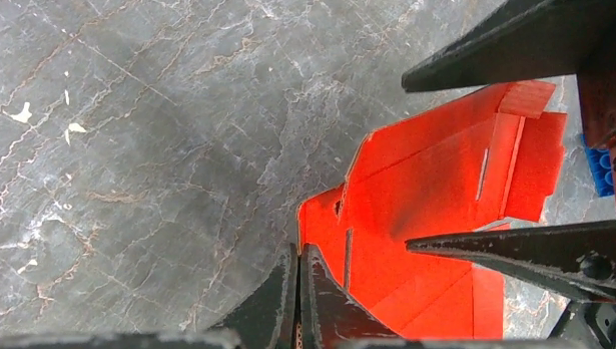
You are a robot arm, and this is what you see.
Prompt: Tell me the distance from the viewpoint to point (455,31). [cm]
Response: 37.0 centimeters

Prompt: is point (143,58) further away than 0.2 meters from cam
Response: yep

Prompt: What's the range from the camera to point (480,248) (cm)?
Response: 16.0 centimeters

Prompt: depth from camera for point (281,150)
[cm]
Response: 27.9 centimeters

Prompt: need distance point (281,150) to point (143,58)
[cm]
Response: 9.7 centimeters

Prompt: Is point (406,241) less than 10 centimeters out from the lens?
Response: nope

